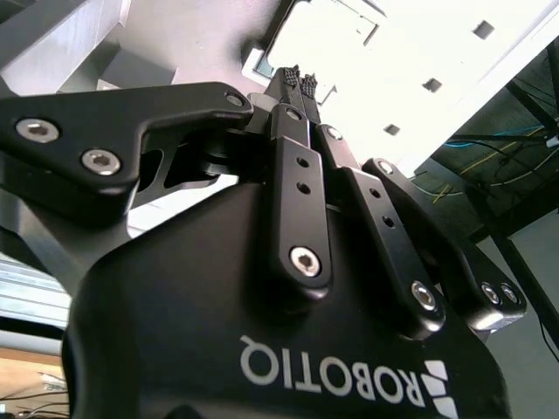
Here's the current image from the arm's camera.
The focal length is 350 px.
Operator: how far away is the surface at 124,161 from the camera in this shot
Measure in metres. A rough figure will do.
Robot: Around 0.07 metres.
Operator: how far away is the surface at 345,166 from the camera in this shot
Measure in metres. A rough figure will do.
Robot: Around 0.12 metres.
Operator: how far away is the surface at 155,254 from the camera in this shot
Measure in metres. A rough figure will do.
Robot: Around 0.07 metres.
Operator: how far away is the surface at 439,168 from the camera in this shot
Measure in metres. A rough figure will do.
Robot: Around 1.39 metres.
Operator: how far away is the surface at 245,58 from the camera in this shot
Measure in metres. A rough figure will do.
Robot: Around 0.20 metres.
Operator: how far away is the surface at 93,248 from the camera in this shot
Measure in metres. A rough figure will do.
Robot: Around 0.07 metres.
